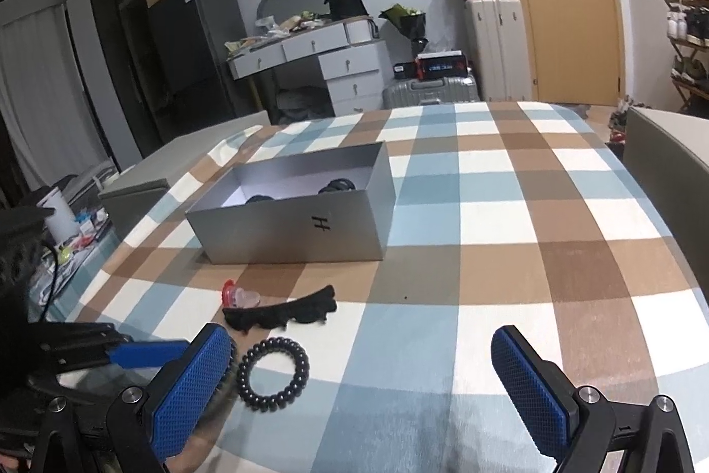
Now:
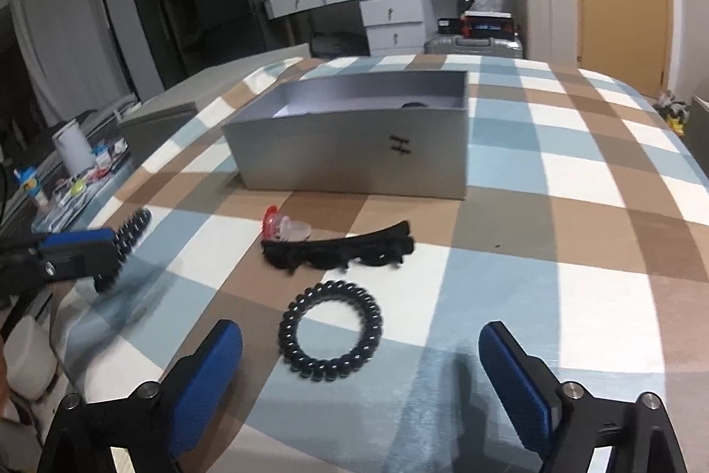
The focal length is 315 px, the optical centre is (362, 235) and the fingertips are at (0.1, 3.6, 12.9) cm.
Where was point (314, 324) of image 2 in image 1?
[262, 371]
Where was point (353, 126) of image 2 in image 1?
[283, 211]
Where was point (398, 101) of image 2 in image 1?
[327, 178]
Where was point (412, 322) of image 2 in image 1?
[332, 365]
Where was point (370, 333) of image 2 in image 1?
[299, 376]
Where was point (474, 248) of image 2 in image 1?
[386, 301]
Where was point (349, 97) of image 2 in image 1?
[291, 176]
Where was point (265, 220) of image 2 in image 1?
[224, 292]
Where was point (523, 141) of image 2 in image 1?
[446, 194]
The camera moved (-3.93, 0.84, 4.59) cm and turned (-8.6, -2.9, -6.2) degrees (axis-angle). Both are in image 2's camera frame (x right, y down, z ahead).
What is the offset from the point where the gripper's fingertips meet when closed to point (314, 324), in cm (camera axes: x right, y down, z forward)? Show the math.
Same point in image 1: (262, 371)
Lens distortion: too large to triangulate
Estimated depth ≈ 15.2 cm
Right of the camera ≈ -2.4 cm
Down from the camera ≈ 4.5 cm
Offset = (right, down, depth) − fingertips = (-2.4, 4.5, 15.2) − (0.1, 3.6, 12.9) = (-2.5, 0.9, 2.3) cm
Would closing now pinch that exact spot? no
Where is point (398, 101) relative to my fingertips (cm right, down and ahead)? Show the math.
Same point in image 1: (327, 178)
Lens distortion: small
Corrected for the turn = (327, 178) rotated by (8.6, 2.9, 6.2) degrees = (351, 125)
Disparity in x = 351 − 398 = -47 px
Pixels from centre = 351 − 362 = -11 px
Depth = (focal length × move right − pixels from centre × move ahead) ÷ disparity = (315 × (-3.93) − (-11) × 4.59) ÷ (-47) = (-1237.95 − (-50.49)) ÷ (-47) = -1187.46 ÷ (-47) = 25.3 cm
Right of the camera ≈ 3.1 cm
Down from the camera ≈ -11.6 cm
Offset = (right, down, depth) − fingertips = (3.1, -11.6, 25.3) − (0.1, 3.6, 12.9) = (3.0, -15.2, 12.4) cm
Would closing now pinch that exact spot? no
